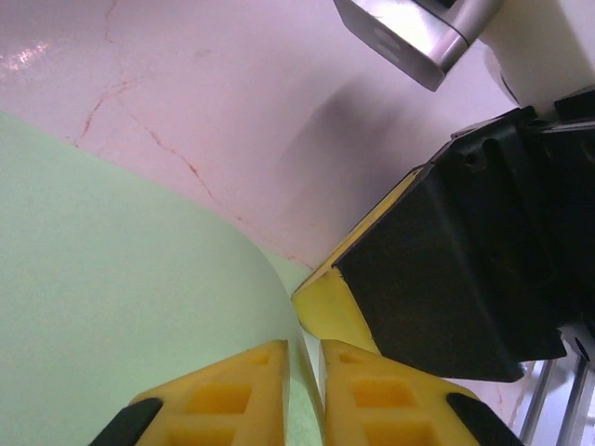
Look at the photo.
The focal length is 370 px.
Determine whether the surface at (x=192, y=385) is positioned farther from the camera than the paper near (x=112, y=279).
no
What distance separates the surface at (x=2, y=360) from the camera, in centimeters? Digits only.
9.4
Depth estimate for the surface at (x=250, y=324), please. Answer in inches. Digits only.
5.0
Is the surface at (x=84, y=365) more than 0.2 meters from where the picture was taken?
no
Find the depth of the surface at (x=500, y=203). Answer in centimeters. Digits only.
9.1
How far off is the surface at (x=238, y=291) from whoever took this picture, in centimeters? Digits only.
12.8
